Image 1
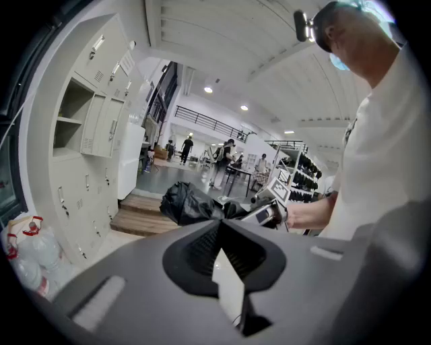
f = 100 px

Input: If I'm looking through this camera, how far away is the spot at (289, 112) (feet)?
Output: 6.8
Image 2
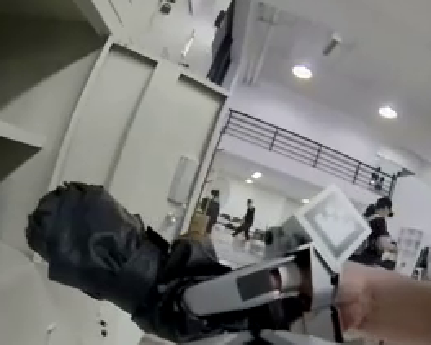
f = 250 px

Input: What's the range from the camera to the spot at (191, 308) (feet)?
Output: 0.6
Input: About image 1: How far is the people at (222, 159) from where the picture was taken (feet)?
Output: 8.7
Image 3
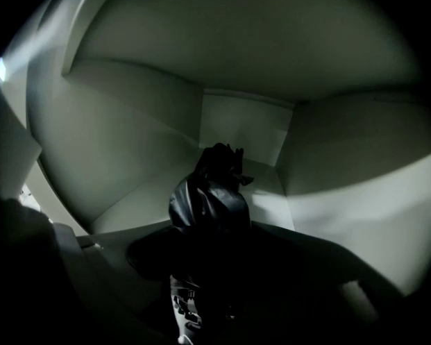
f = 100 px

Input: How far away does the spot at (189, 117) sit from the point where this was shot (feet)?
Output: 0.9
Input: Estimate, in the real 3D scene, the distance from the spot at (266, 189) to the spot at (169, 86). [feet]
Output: 1.0
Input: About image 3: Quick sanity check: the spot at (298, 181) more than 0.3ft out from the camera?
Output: Yes.
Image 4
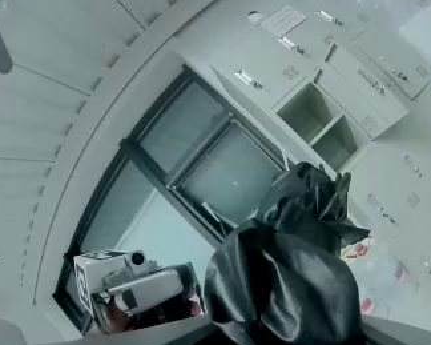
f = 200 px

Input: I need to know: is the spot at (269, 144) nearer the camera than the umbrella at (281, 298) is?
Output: No.
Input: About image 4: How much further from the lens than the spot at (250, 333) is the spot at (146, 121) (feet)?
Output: 6.9
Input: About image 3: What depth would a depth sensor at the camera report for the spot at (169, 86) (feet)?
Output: 0.5
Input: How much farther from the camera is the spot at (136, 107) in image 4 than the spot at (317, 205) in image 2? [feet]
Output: 5.9
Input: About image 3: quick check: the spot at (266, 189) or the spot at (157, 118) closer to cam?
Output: spot at (157, 118)
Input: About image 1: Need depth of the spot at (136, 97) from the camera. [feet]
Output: 2.9
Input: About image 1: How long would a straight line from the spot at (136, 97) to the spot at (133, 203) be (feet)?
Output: 4.8
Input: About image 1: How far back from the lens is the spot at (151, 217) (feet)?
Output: 4.2
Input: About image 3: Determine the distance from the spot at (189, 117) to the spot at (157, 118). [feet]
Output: 0.4
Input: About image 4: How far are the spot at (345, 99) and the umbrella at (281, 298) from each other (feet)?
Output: 3.3
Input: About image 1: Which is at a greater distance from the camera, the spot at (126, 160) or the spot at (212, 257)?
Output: spot at (126, 160)
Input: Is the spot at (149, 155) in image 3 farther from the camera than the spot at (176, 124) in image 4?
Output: No.
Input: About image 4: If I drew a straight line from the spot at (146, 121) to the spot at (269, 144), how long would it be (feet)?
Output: 4.1
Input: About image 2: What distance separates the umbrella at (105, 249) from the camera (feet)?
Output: 0.6
